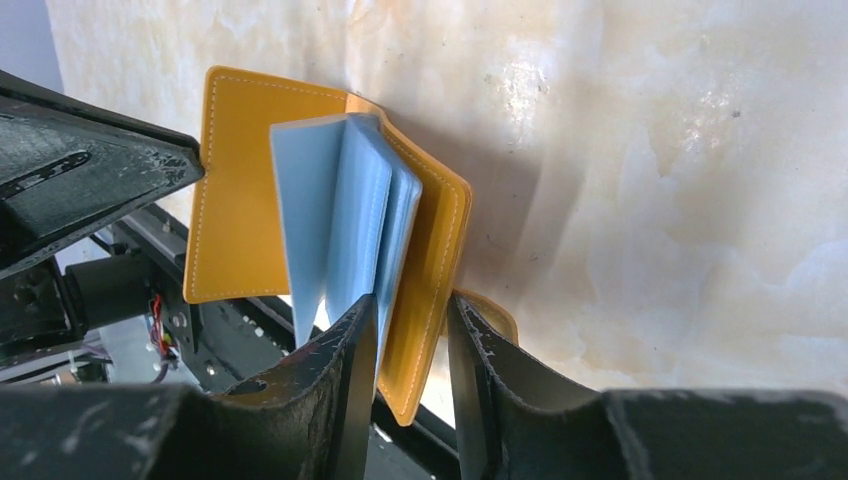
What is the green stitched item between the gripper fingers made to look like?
It's orange-tan, not green, and looks like a wallet.

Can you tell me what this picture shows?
Black gripper fingers are at an open, orange-tan wallet-like item with light blue inner flaps, standing on a pale, mottled surface.

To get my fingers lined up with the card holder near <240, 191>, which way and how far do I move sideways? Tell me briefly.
7.2 cm left.

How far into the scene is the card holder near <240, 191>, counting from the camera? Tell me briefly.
17.8 cm or so.

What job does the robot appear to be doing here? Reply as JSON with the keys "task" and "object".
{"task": "gripping or handling", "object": "orange-tan wallet-like item with light blue inner flaps"}

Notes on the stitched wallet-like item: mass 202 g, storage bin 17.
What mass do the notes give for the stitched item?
202 g

